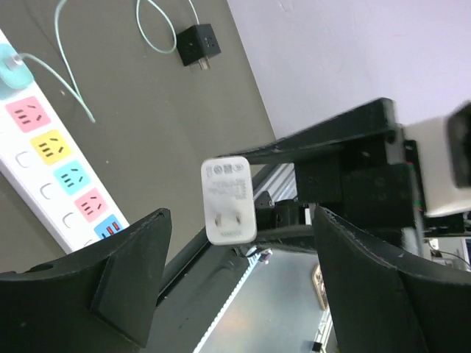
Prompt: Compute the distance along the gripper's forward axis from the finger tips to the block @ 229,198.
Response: 25 mm

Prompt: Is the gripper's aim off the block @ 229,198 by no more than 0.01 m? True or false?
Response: false

